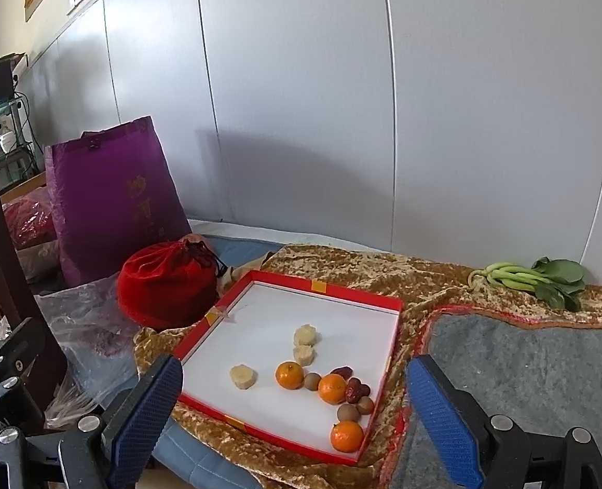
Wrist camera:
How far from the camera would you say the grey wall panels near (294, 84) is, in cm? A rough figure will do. 55 centimeters
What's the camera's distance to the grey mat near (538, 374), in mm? 323 millimeters
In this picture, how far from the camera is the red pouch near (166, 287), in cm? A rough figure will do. 45 centimeters
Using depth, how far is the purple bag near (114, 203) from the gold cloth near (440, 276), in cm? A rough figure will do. 58 centimeters
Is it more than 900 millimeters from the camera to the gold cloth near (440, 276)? Nope
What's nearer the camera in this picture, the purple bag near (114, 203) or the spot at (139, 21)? The purple bag near (114, 203)
